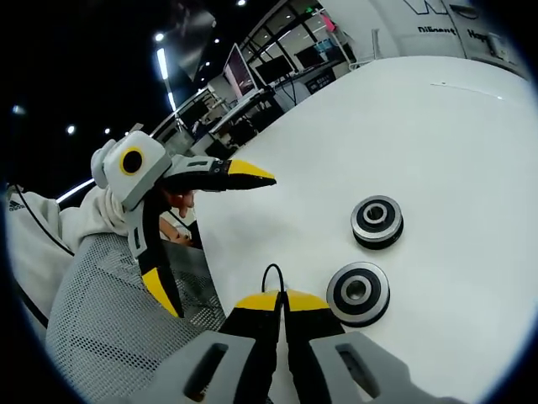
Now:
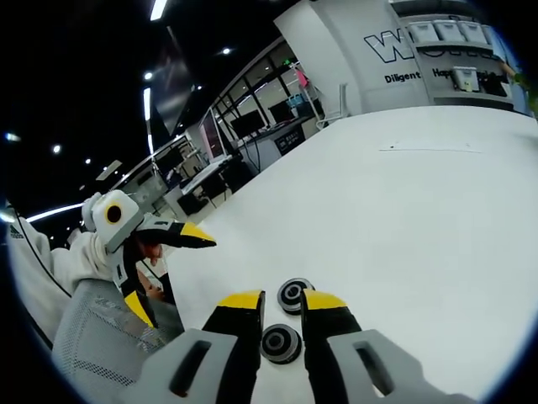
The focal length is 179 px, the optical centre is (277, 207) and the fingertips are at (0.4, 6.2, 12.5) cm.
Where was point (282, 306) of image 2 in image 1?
[359, 236]
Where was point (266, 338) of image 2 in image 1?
[339, 288]
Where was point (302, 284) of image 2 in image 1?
[385, 203]
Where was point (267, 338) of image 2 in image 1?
[343, 287]
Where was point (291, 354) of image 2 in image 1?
[382, 307]
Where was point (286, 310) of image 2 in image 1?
[364, 241]
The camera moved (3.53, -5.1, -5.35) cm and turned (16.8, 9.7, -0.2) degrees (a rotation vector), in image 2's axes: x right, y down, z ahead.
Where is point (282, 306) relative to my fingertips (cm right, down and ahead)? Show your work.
Same point in image 1: (359, 236)
Lens distortion: too large to triangulate
Depth: about 17.1 cm
Right of the camera: about 0.6 cm
Down from the camera: about 10.7 cm
Offset = (right, down, depth) - fingertips = (0.6, 10.7, 17.1) - (0.4, 6.2, 12.5) = (0.2, 4.5, 4.6) cm
If I closed now, would that point be between the fingertips? no
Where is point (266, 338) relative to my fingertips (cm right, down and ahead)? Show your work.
Same point in image 1: (339, 288)
Lens distortion: too large to triangulate
Depth: about 14.2 cm
Right of the camera: about -1.1 cm
Down from the camera: about 13.1 cm
Offset = (right, down, depth) - fingertips = (-1.1, 13.1, 14.2) - (0.4, 6.2, 12.5) = (-1.5, 6.9, 1.7) cm
If I closed now, would that point be between the fingertips? no
